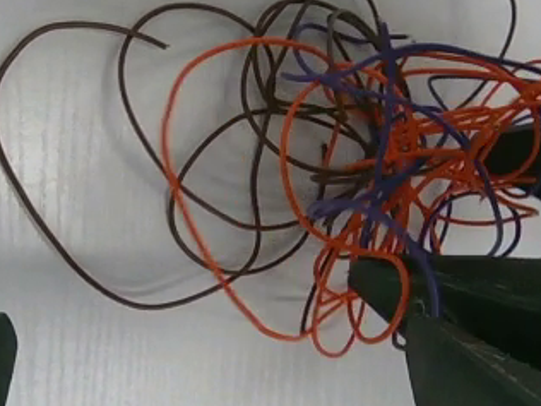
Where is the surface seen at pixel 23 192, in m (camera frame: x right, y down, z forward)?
(-0.068, -0.003, 0.181)

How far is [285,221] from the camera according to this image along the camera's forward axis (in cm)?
24.5

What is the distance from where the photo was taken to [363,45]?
0.852 feet

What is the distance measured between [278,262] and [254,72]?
6.7 cm

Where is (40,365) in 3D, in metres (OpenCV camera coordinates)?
(-0.070, 0.049, 0.196)

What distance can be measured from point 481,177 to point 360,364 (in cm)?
8.7

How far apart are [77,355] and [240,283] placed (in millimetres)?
62

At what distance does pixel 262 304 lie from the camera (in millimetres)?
242

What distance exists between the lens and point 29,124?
0.626 feet

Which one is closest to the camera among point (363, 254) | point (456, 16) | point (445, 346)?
point (445, 346)

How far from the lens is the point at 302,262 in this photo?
0.25 meters

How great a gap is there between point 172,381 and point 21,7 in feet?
0.41

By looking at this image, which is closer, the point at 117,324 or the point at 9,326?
the point at 9,326

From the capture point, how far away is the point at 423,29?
0.28m

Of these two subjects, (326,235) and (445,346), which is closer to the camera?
(445,346)

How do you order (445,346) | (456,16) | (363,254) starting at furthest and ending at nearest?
(456,16)
(363,254)
(445,346)

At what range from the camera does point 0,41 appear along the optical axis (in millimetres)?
185

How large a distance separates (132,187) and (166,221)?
16mm

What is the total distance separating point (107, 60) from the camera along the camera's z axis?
203mm

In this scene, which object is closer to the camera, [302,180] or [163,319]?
[163,319]

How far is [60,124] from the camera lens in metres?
0.20

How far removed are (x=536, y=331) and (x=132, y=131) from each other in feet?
0.42

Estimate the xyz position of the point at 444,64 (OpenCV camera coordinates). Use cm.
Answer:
(6.9, -5.5, 28.1)
